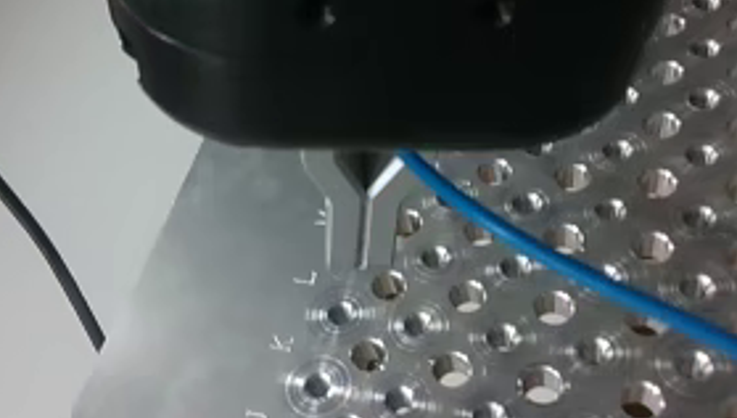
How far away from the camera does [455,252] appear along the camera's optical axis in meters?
0.209

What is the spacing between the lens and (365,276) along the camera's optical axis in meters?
0.209

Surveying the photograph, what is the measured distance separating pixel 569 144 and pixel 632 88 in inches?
1.02

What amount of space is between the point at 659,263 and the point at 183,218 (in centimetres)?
12.9

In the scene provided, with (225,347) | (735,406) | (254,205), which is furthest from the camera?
(254,205)

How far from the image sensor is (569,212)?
0.688ft

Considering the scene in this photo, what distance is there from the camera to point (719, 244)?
19.7 centimetres

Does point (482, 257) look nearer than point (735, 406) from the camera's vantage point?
No

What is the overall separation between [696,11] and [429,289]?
0.119m

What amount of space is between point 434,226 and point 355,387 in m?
0.049

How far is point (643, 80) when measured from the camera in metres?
0.232

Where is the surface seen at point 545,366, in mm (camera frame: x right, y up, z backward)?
(40, -36, -186)

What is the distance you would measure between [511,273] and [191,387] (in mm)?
85

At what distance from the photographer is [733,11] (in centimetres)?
24.2

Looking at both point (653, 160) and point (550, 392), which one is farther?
point (653, 160)

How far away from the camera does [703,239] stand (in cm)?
19.8

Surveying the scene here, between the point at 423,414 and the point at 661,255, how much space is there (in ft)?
0.227

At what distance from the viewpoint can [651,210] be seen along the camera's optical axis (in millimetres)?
206

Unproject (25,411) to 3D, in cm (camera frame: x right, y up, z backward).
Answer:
(-38.2, -22.5, -86.9)

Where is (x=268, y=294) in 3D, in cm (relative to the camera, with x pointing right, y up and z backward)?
(-2.7, -2.3, -21.2)

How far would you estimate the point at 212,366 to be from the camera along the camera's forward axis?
202mm

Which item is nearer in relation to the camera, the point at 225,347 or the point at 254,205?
the point at 225,347

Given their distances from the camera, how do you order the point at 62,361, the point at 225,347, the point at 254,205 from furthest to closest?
the point at 62,361
the point at 254,205
the point at 225,347
